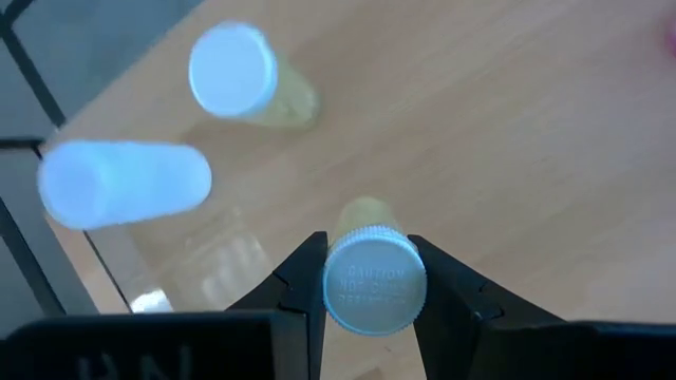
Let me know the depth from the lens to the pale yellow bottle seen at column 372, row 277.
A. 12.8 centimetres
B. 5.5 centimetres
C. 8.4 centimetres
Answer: C
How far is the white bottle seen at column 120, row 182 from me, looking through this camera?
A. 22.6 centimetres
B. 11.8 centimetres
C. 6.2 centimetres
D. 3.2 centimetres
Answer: B
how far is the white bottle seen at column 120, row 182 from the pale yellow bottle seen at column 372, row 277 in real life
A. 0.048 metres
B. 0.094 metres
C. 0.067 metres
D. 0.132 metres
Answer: B
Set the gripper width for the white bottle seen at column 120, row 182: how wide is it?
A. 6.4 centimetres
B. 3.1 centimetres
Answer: B
